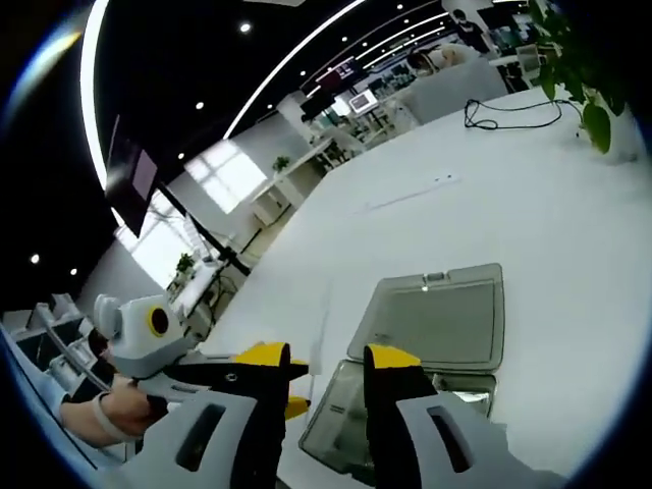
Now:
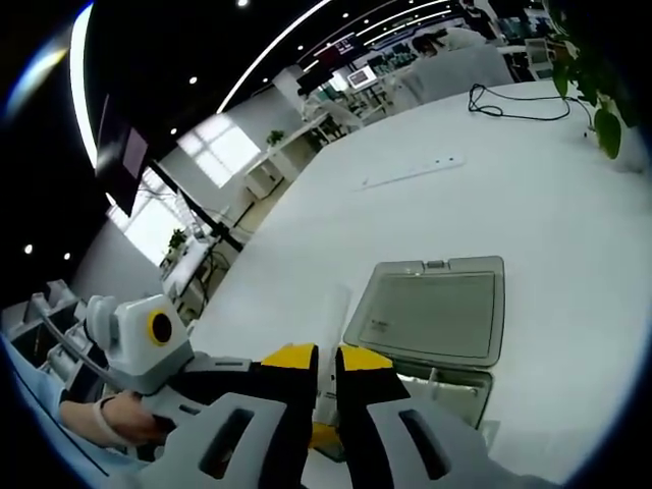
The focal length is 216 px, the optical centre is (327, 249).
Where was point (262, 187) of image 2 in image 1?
[269, 214]
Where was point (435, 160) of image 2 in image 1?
[434, 179]
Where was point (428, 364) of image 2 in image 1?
[432, 371]
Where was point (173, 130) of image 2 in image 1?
[181, 155]
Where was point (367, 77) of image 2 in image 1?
[368, 101]
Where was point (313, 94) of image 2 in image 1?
[316, 120]
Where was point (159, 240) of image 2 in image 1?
[166, 264]
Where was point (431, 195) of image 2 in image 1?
[431, 212]
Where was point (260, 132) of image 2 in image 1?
[266, 159]
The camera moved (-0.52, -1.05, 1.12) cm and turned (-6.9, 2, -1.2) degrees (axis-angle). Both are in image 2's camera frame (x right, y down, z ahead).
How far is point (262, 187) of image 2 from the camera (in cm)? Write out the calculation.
Match in image 1: (269, 214)
Lens distortion: small
Corrected for the turn = (269, 214) rotated by (6.9, -2, 1.2) degrees = (260, 185)
Parallax in x = 260 - 262 = -2 px, too small to triangulate
Estimated depth ≈ 446.1 cm
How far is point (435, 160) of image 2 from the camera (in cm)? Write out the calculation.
Match in image 1: (434, 179)
Lens distortion: too large to triangulate
Estimated depth ≈ 40.3 cm
